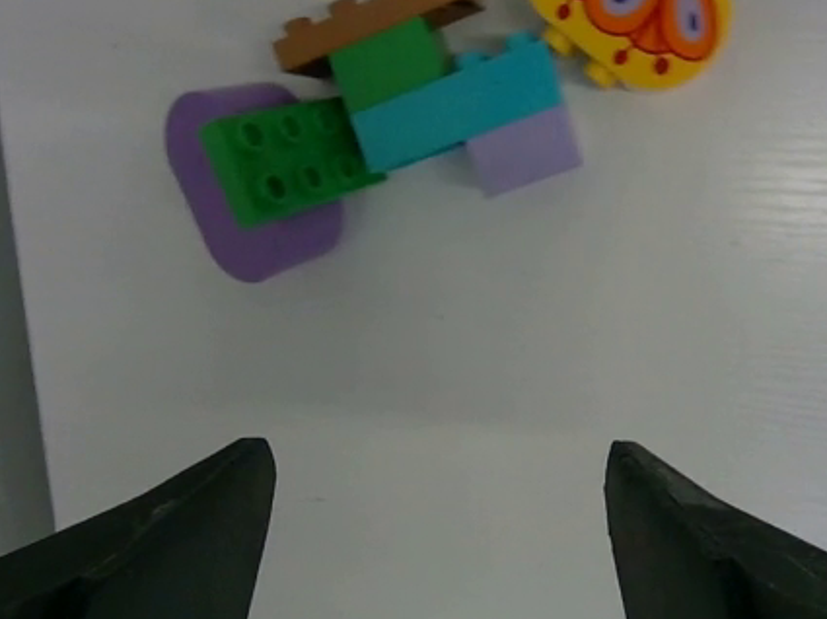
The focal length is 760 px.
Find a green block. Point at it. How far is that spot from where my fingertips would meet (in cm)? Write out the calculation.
Where the fingertips would meet: at (434, 454), depth ≈ 14.9 cm
Green block: at (285, 160), depth ≈ 22.9 cm
Ahead = object depth − fingertip depth = 22.9 − 14.9 = 8.0 cm
Right of the fingertips ≈ -4.8 cm
Down from the fingertips ≈ -8.0 cm
Straight-line distance = √(ahead² + right² + down²) = √(8.0² + (-4.8)² + (-8.0)²) = 12.3 cm
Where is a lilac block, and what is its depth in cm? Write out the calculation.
Pixel: (534, 146)
Edge pixels: (475, 168), (573, 134)
Apparent span = √((573 − 475)² + (168 − 134)²) = 104 px
Real span ≈ 3.1 cm
Depth = focal length × real span ÷ apparent span = 760 × 3.1 ÷ 104 = 22.7 cm
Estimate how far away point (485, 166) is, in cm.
23.2
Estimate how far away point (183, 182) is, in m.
0.248
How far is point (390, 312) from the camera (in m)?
0.285
